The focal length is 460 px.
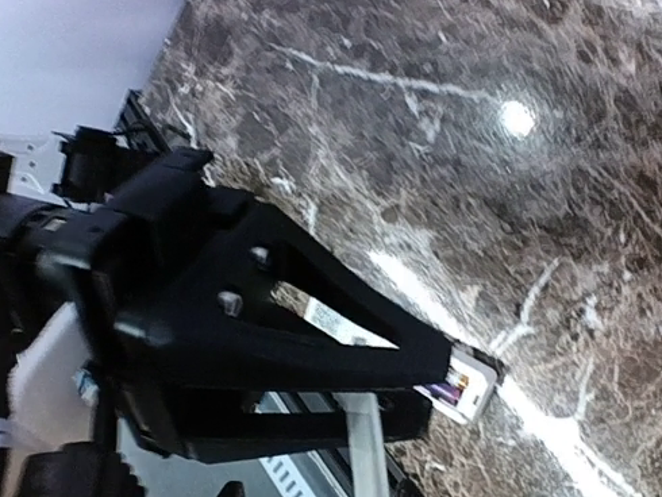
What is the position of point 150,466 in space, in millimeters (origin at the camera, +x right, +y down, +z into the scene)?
(-243, 294, 545)

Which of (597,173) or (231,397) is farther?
(597,173)

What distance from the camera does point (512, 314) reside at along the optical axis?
0.264 metres

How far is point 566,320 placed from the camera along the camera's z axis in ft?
0.791

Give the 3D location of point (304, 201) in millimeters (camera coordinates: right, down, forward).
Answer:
(-22, -39, 389)

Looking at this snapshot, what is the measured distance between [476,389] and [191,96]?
469mm

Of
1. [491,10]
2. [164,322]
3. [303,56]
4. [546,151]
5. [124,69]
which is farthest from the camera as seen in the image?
[124,69]

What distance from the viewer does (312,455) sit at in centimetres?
35.2

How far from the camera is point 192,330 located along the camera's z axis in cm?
10.6

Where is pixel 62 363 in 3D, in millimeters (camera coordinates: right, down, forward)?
(-73, 31, 109)

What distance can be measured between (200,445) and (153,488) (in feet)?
1.715

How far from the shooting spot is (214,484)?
0.445 metres

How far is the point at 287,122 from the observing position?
412mm

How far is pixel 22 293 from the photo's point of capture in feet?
0.438

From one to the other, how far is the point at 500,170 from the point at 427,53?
10.9 cm

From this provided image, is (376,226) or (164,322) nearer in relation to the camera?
(164,322)

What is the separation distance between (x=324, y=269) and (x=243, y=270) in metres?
0.025

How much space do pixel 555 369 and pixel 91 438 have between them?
239mm

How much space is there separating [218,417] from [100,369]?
4.2cm

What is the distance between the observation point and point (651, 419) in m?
0.200

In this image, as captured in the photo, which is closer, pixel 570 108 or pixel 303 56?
pixel 570 108

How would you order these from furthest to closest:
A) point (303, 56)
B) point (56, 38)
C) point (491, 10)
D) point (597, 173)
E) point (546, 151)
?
point (56, 38)
point (303, 56)
point (491, 10)
point (546, 151)
point (597, 173)

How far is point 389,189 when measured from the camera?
13.08 inches
